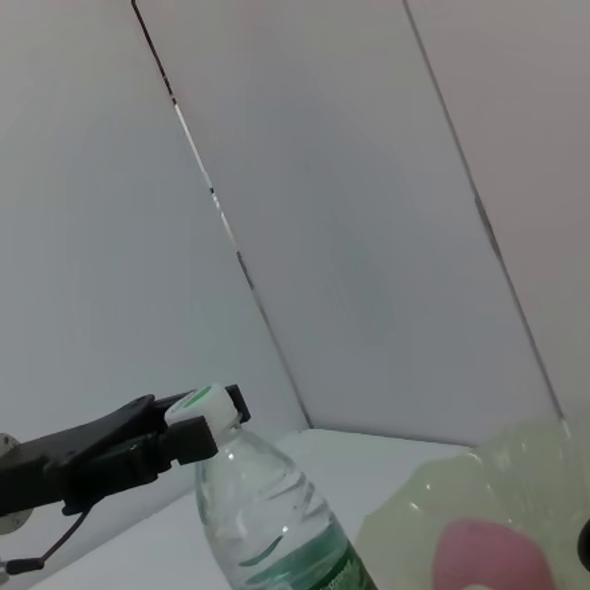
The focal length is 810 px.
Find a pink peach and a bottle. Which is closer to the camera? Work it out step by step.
Pink peach: pixel (494, 565), depth ≈ 45.4 cm
Bottle: pixel (292, 555), depth ≈ 36.6 cm
Compare the depths: 36.6 < 45.4
Answer: bottle
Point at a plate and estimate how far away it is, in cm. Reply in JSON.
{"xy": [553, 476], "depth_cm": 55.4}
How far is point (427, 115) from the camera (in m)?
0.60
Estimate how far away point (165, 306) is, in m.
0.93
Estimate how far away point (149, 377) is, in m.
0.93
